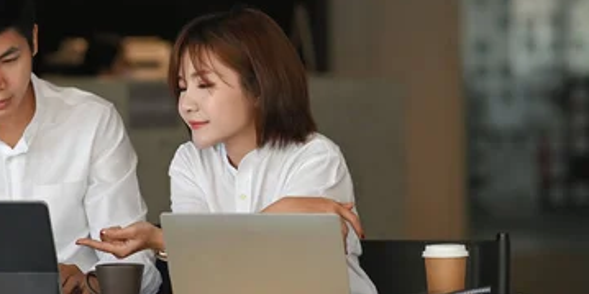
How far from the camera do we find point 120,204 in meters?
5.28

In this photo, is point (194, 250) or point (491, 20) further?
point (491, 20)

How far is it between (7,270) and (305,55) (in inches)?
319

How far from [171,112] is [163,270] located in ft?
13.0

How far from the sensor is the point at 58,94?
5.42 metres

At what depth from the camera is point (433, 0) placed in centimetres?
1790

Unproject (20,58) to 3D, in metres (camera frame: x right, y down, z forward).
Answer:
(-0.50, -0.16, 5.07)

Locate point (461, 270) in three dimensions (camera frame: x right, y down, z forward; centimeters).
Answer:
(28, 21, 470)

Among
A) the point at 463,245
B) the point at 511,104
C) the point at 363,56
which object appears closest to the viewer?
the point at 463,245

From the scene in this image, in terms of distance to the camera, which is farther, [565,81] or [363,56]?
[565,81]

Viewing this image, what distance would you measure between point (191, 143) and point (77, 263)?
33cm

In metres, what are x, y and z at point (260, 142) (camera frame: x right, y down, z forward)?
(-0.06, -0.01, 5.15)

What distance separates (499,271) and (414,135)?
1278 cm

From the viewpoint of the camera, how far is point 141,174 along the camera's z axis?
9004mm

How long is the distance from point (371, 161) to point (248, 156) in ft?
20.1

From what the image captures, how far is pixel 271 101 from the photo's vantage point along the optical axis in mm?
5051

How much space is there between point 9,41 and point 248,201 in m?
0.53

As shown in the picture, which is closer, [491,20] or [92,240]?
[92,240]

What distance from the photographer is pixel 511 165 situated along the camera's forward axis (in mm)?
22484

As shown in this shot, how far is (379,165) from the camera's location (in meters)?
11.4

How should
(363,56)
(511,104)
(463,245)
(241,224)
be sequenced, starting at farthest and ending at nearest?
(511,104) > (363,56) > (463,245) > (241,224)

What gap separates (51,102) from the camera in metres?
5.39

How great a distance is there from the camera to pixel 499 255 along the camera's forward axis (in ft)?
17.4
